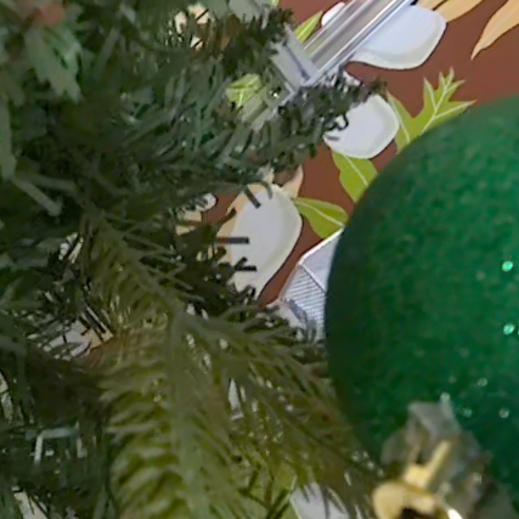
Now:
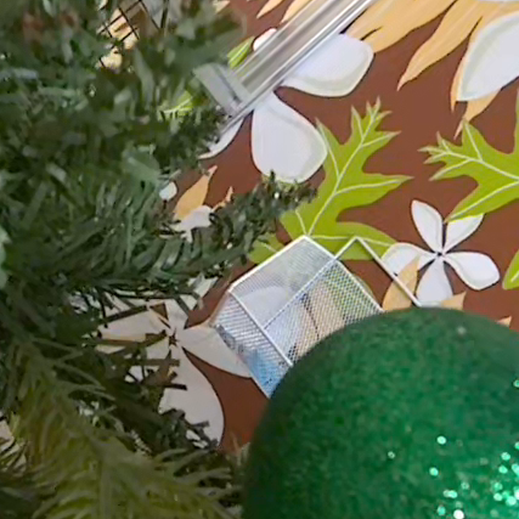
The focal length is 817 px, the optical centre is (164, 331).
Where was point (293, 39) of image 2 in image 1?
[362, 13]
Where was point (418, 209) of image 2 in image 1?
hidden
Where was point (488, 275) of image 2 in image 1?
out of view
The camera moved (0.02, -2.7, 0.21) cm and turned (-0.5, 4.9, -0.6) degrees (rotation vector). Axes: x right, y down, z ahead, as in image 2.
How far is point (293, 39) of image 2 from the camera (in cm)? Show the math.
In image 1: (362, 13)
Lens distortion: small, but non-square pixels can throw off triangulation
Estimated depth ≈ 84.6 cm
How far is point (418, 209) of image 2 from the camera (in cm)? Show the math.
In image 1: hidden, so can't triangulate
Estimated depth ≈ 79.8 cm
